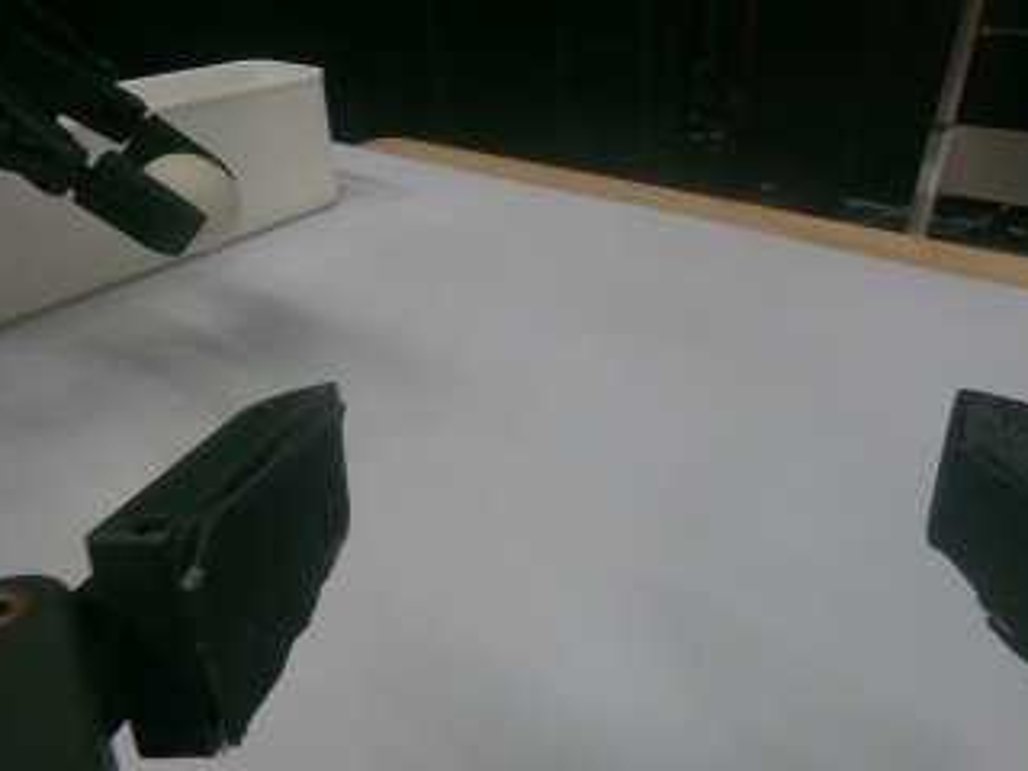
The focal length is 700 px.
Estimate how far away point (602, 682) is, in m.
0.20
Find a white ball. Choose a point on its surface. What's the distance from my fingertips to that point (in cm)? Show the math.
Where the fingertips would meet: pixel (622, 425), depth ≈ 11.2 cm
White ball: pixel (187, 171), depth ≈ 27.3 cm
Ahead = object depth − fingertip depth = 27.3 − 11.2 = 16.1 cm
Right of the fingertips ≈ -15.8 cm
Down from the fingertips ≈ -9.0 cm
Distance = √(ahead² + right² + down²) = √(16.1² + (-15.8)² + (-9.0)²) = 24.3 cm
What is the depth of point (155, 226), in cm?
26.2
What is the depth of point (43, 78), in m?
0.27
